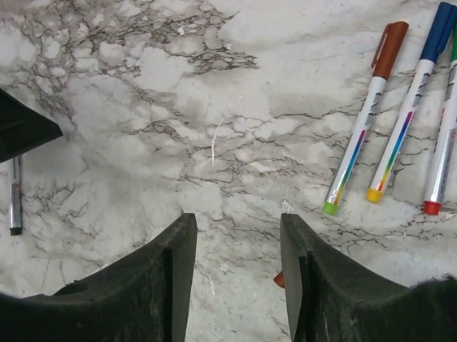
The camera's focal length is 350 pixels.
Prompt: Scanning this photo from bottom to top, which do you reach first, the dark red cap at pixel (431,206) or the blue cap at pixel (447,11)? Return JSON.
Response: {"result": "the dark red cap"}

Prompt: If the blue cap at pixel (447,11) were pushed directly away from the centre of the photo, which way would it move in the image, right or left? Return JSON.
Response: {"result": "right"}

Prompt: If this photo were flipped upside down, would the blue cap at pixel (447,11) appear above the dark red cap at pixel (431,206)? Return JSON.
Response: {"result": "no"}

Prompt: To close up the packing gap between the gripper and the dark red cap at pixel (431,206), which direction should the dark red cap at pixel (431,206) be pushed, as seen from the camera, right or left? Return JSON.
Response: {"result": "left"}

